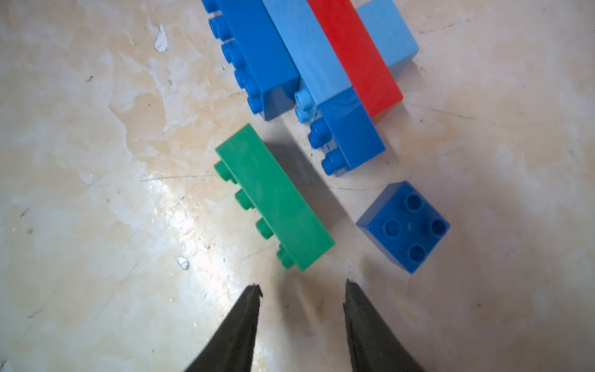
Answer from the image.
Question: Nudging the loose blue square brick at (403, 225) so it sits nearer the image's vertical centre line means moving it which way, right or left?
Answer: left

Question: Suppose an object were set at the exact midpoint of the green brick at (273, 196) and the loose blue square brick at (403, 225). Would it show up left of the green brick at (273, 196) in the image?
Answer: no

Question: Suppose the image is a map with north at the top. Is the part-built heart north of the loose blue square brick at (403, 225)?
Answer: yes

